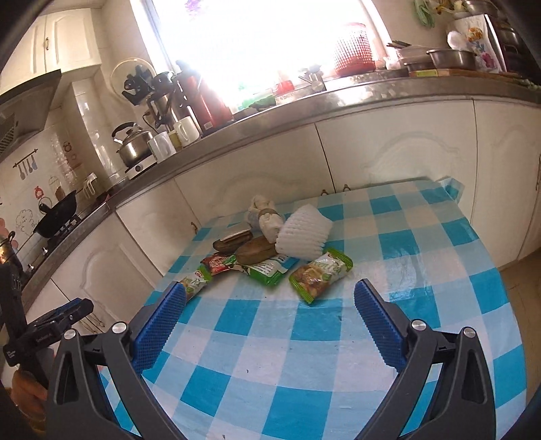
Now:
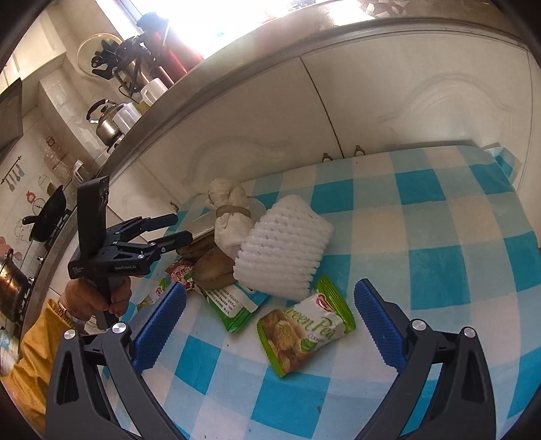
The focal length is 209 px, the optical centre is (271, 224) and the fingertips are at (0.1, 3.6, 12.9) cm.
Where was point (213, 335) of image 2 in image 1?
[252, 294]
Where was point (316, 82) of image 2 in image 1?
[323, 140]
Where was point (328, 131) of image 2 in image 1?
[326, 174]
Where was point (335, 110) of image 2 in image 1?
[333, 160]
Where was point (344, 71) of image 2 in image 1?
[341, 134]
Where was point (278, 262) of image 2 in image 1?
[303, 238]
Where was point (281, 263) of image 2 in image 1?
[305, 239]
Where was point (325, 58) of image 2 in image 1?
[332, 124]
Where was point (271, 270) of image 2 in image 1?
[299, 243]
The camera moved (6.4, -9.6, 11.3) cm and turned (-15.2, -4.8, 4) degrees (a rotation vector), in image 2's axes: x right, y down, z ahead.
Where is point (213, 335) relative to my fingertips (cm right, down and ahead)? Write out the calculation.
Match in image 1: (252, 294)
Lens distortion: too large to triangulate
Depth by eye ≈ 19.5 cm
Right of the camera ≈ -6.2 cm
Down from the camera ≈ 11.9 cm
Offset = (right, down, depth) - fingertips = (-6.2, 11.9, 19.5) - (0.1, 3.6, 12.9) = (-6.3, 8.3, 6.6) cm
Would the fingertips close on that exact spot? no
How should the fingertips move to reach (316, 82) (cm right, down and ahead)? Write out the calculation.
Match in image 1: (323, 140)
Lens distortion: too large to triangulate
Depth by eye ≈ 21.9 cm
Right of the camera ≈ 5.8 cm
Down from the camera ≈ -18.3 cm
Offset = (right, down, depth) - fingertips = (5.8, -18.3, 21.9) - (0.1, 3.6, 12.9) = (5.7, -21.9, 9.0) cm
Would the fingertips close on that exact spot? no
